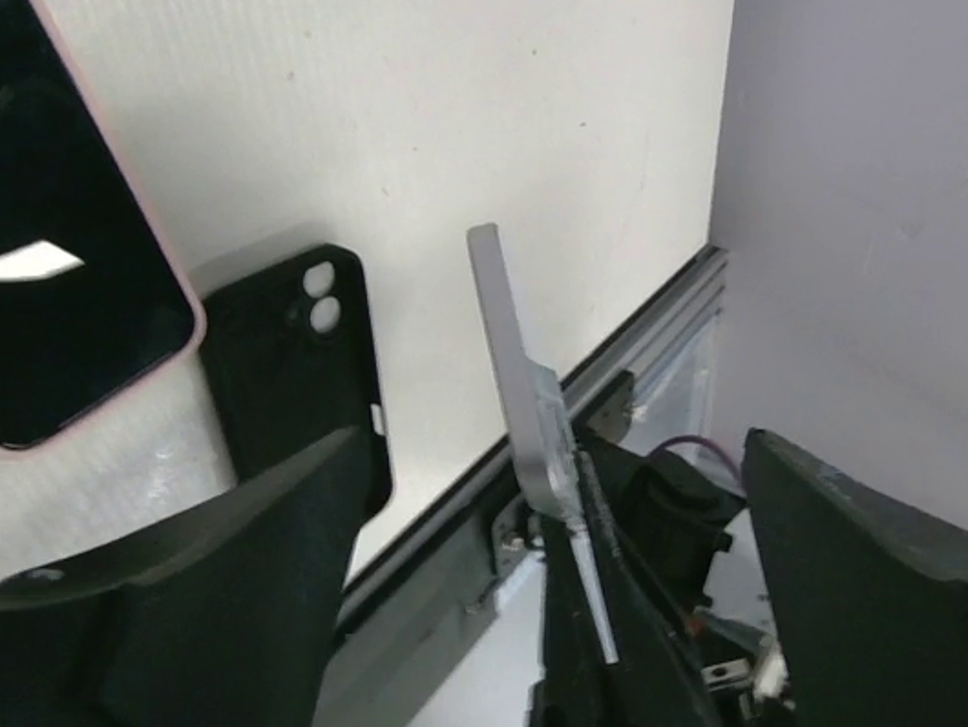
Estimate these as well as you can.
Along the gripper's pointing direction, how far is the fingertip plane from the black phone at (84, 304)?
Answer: 68 millimeters more.
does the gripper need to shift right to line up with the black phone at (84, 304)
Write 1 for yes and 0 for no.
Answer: 0
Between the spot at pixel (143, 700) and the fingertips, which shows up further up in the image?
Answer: In the image, the fingertips appear further up.
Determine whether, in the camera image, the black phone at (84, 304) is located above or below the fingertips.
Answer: The black phone at (84, 304) appears above the fingertips in the camera image.
